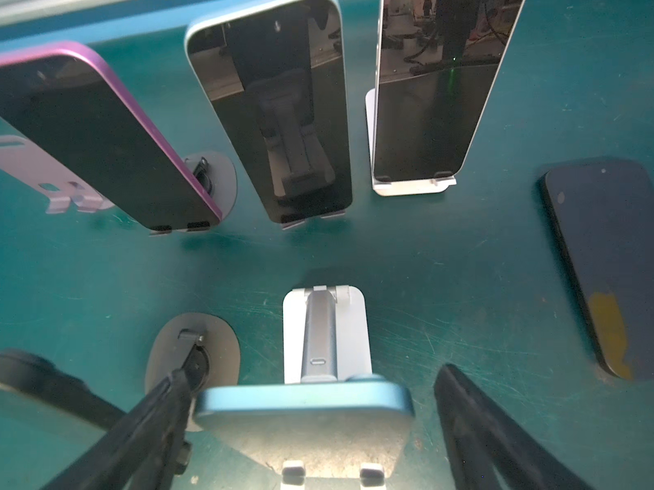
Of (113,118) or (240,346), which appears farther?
(240,346)

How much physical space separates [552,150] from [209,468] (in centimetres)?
37.2

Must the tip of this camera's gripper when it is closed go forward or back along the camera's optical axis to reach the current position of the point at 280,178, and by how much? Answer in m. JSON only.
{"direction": "forward", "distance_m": 0.089}

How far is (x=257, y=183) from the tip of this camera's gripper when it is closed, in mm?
130

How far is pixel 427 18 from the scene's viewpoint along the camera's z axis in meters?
0.14

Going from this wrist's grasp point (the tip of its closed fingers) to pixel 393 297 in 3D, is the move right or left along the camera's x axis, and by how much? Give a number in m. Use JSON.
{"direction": "right", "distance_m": 0.061}

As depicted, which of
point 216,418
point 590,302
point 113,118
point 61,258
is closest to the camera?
point 216,418

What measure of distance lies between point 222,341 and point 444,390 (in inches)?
7.51

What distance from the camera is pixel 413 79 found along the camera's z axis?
166 mm

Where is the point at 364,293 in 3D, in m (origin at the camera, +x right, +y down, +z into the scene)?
(0.030, 0.037, 0.236)

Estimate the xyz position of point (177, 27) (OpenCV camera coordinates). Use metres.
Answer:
(-0.199, -0.270, 0.334)

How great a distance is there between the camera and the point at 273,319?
0.775ft

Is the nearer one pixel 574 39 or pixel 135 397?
pixel 135 397

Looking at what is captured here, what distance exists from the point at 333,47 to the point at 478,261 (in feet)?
0.62

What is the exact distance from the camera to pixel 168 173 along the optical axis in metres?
0.17

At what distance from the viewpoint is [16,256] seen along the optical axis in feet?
0.89

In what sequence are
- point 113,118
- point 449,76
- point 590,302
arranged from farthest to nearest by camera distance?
point 590,302
point 449,76
point 113,118

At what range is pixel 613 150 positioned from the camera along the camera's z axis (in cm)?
24.6

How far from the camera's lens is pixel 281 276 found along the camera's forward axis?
0.24m

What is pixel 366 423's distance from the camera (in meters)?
0.09

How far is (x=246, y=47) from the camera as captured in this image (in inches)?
4.52

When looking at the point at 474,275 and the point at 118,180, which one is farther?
the point at 474,275

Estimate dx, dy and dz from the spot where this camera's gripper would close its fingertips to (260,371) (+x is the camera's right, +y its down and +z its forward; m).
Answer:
(-0.047, 0.052, 0.131)

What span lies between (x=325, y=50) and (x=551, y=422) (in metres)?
0.26

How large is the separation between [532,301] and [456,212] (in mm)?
82

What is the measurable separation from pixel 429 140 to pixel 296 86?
115mm

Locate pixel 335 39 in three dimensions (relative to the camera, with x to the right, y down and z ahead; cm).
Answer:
(0.4, -8.7, 11.9)
